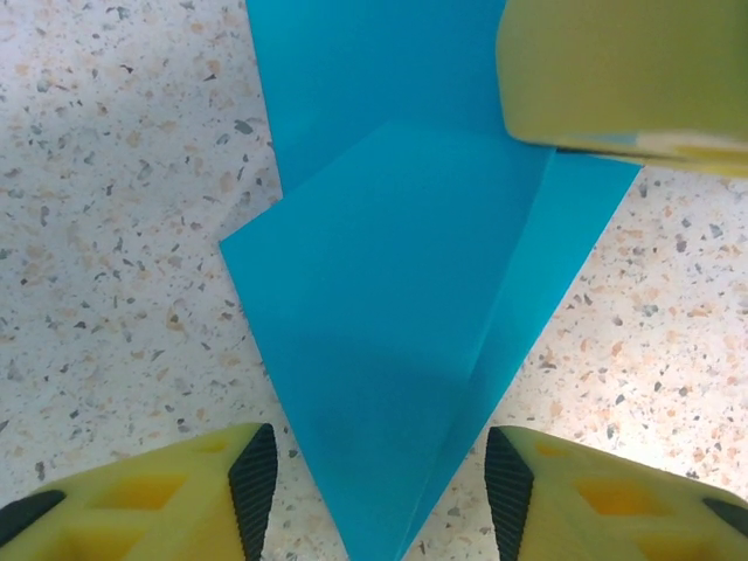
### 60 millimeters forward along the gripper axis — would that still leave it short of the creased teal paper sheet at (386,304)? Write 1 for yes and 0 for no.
0

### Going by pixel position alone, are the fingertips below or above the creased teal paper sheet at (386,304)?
below

